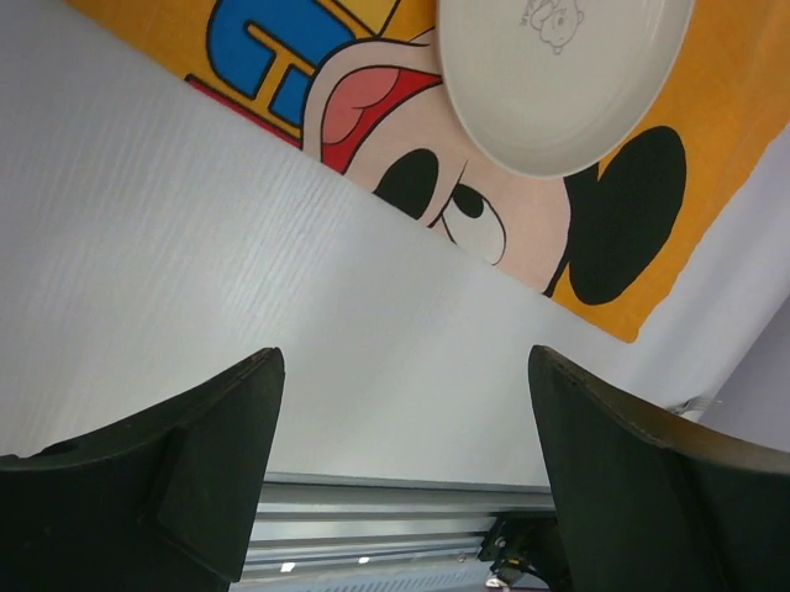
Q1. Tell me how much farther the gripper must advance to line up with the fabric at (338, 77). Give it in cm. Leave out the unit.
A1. 17.4

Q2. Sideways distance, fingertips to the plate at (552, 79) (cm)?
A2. right 9.8

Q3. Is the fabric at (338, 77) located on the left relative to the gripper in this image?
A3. yes

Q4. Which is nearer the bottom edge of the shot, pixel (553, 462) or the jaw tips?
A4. pixel (553, 462)

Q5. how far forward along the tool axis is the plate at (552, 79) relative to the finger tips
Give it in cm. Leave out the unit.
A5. 23.7

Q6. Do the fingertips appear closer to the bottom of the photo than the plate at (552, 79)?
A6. yes

